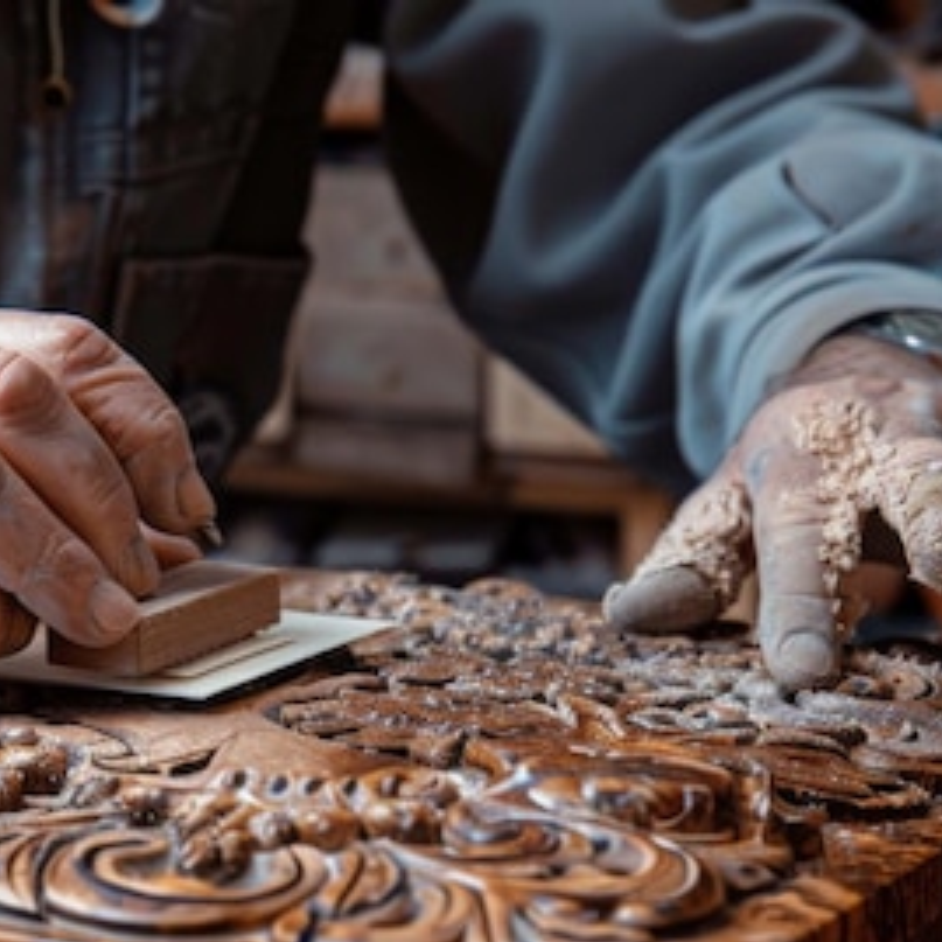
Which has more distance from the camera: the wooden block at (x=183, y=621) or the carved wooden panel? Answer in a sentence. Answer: As for the carved wooden panel and the wooden block at (x=183, y=621), the farther away is the wooden block.
